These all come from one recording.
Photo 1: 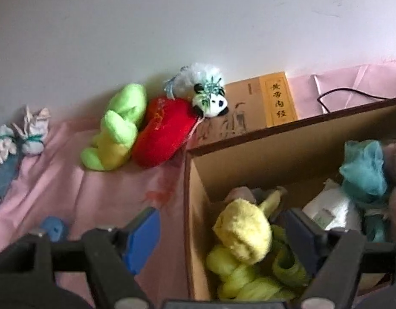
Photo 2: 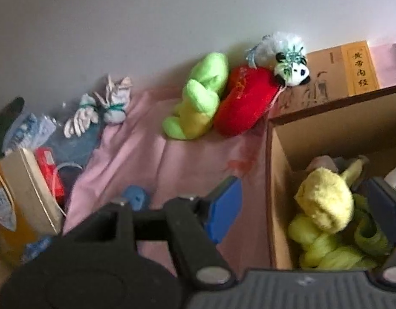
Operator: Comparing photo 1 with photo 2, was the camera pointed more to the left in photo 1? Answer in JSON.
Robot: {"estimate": "no"}
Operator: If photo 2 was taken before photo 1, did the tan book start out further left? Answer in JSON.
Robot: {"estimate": "no"}
